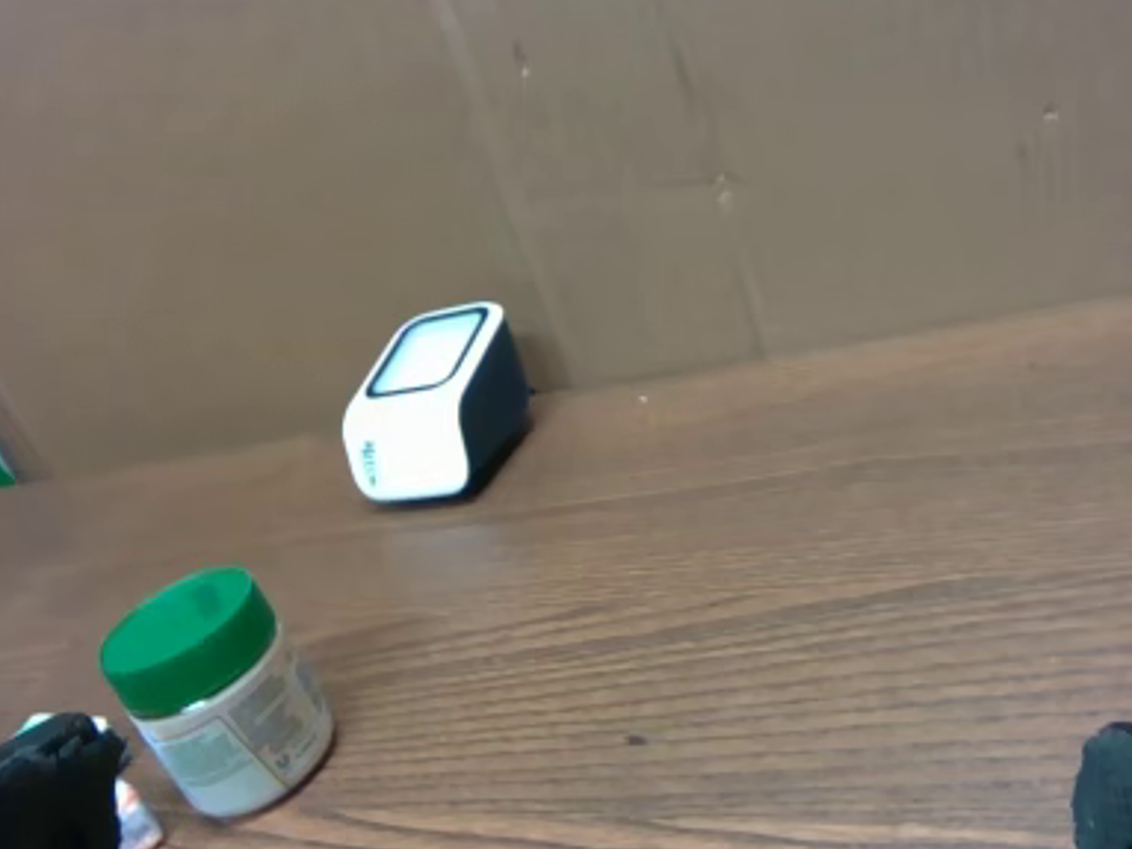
Looking at a transparency of this image from its reverse side, is the jar to the right or left?
Right

Would the left arm have the shorter reach to the jar, if arms stood at the photo's left and right edges?
Yes

